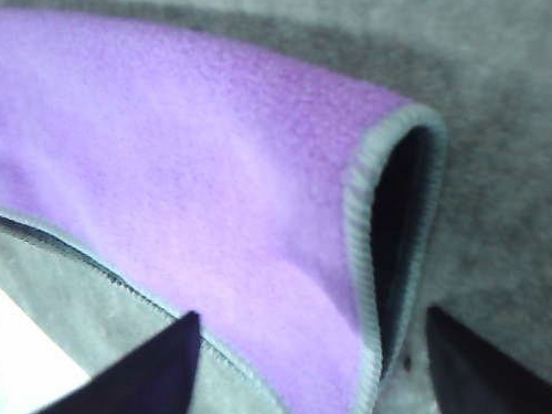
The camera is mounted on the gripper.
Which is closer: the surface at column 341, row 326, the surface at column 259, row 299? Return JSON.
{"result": "surface at column 341, row 326"}
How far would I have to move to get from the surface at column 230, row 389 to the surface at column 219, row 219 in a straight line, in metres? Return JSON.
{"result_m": 0.077}
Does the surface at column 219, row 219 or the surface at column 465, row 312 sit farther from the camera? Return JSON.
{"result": "surface at column 219, row 219"}
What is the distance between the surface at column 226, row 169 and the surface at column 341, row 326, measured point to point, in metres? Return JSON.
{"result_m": 0.056}
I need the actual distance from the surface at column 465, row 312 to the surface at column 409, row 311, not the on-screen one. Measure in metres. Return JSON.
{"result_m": 0.014}
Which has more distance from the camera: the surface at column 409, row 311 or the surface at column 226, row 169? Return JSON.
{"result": "surface at column 226, row 169"}
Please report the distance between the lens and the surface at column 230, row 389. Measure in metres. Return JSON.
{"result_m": 0.197}
